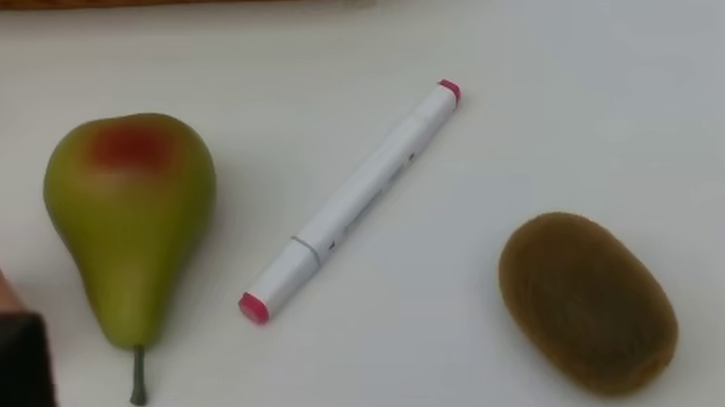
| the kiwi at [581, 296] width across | 5.2 centimetres. |
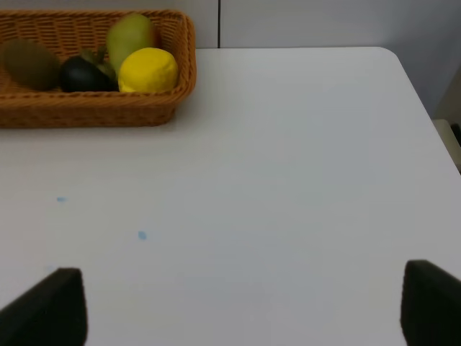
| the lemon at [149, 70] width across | 6.7 centimetres. |
